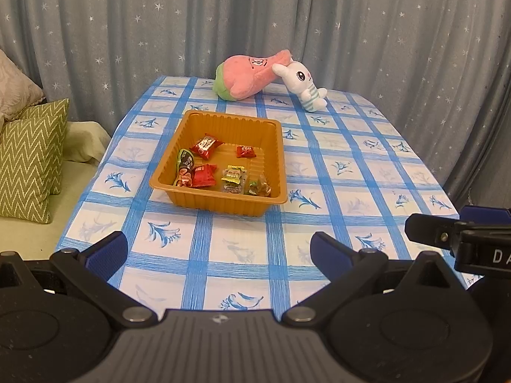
Question: Would you mind estimating how wide the orange tray is?
Answer: 215 millimeters

Question: i need the depth for the white plush rabbit
Answer: 746 millimeters

